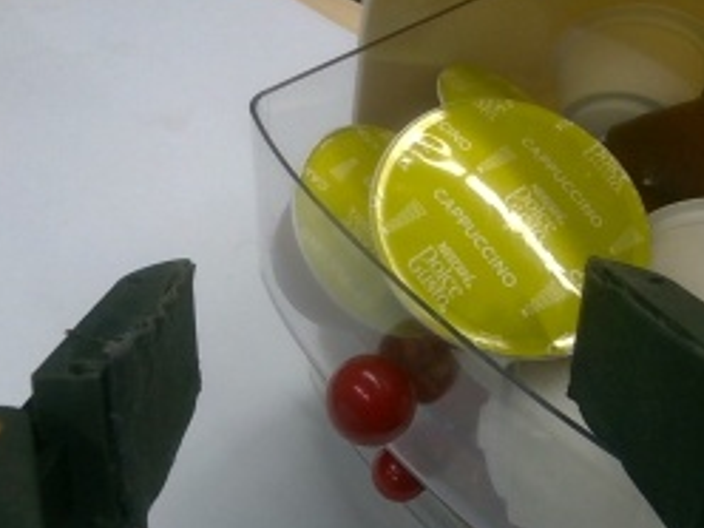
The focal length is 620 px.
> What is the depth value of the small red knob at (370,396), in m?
Approximately 0.152 m
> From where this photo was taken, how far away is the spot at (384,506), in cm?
Approximately 23.8 cm
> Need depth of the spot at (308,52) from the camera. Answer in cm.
Approximately 45.3 cm
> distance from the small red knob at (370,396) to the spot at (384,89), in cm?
Approximately 8.0 cm
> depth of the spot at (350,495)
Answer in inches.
Approximately 9.4 in
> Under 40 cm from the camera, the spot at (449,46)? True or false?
True
